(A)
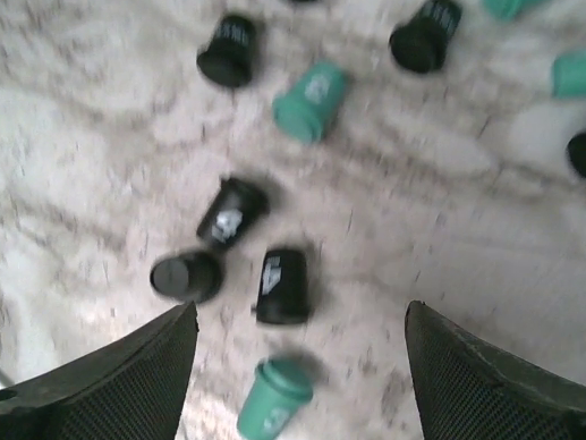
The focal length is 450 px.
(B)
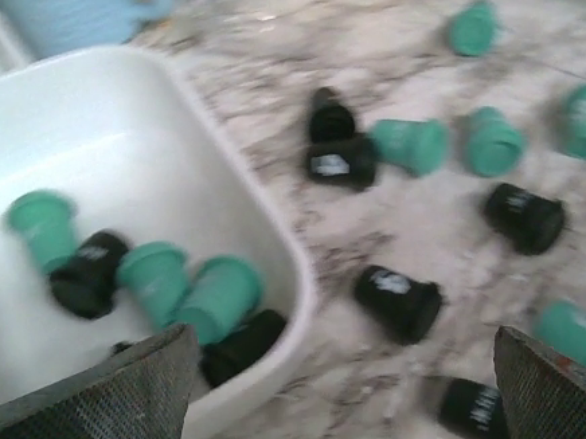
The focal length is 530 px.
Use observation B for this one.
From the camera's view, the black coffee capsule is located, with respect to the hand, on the right.
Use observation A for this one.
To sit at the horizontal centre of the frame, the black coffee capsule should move left.
